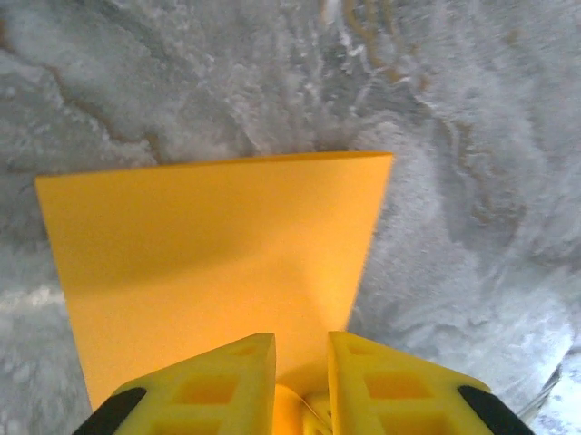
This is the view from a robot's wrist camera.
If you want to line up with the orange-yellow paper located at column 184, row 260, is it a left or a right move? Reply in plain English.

Going by the photo, left.

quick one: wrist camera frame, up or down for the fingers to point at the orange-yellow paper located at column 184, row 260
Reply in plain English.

Go up to aim at the orange-yellow paper located at column 184, row 260.

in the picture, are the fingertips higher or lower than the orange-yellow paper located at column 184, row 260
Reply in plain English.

In the picture, the fingertips appear lower than the orange-yellow paper located at column 184, row 260.

